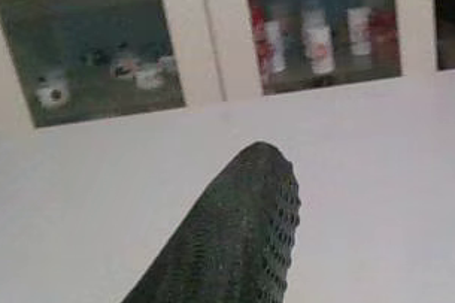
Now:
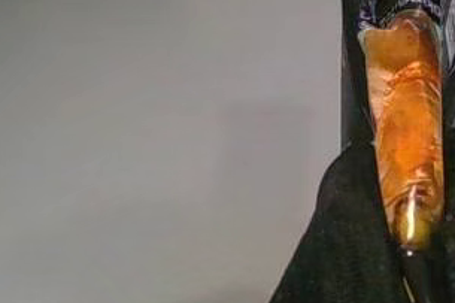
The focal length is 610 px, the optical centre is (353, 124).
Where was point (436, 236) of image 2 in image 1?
out of view
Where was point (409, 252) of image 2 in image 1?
out of view
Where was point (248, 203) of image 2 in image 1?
out of view
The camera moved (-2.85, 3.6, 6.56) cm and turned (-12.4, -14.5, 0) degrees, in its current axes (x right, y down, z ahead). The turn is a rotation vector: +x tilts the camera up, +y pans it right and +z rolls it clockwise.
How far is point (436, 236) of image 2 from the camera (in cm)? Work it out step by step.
Match in image 1: out of view, so can't triangulate
Depth by eye ≈ 7.1 cm
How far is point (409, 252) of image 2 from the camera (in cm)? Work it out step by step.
Match in image 1: out of view, so can't triangulate
Depth by eye ≈ 6.9 cm
